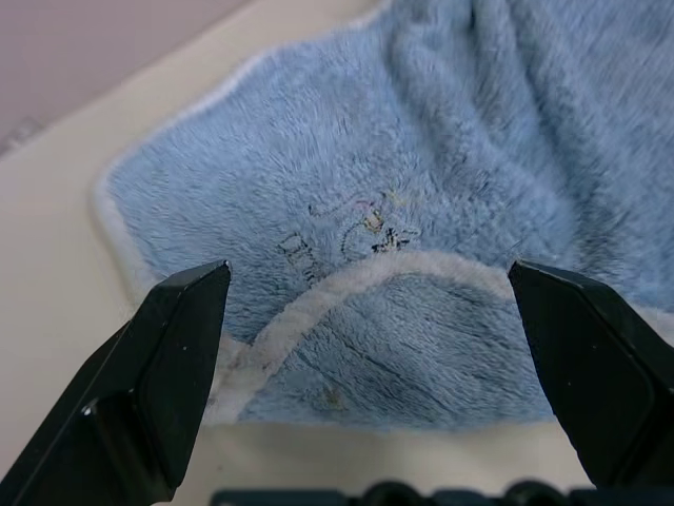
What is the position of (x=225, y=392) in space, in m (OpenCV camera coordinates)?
(-0.035, 0.043, 0.131)

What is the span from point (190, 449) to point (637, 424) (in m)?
0.075

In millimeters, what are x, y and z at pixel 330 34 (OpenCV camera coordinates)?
(-3, -111, 204)

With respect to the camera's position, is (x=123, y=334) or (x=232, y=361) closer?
(x=123, y=334)

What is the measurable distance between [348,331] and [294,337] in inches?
0.70

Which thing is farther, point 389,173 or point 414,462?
point 389,173

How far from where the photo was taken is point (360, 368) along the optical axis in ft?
0.426

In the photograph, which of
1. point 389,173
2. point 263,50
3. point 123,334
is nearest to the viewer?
point 123,334

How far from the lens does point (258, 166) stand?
0.170 metres

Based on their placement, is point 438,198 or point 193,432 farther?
point 438,198

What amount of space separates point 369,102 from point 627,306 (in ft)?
0.434

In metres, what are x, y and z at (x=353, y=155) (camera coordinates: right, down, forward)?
(0.007, -0.040, 0.165)

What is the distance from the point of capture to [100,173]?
17.8 cm

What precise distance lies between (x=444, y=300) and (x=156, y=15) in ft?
0.748

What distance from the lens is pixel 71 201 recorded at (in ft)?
0.565

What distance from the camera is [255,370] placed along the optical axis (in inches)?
5.24

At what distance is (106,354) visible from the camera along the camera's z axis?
0.065m

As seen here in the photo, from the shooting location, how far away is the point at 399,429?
122 mm

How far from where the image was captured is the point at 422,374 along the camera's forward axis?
12.7 cm

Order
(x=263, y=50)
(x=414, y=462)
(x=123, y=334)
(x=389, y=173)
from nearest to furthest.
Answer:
(x=123, y=334)
(x=414, y=462)
(x=389, y=173)
(x=263, y=50)

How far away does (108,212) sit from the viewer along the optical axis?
0.168 metres

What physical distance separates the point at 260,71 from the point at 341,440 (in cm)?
16.8

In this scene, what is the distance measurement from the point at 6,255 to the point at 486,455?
0.189 metres
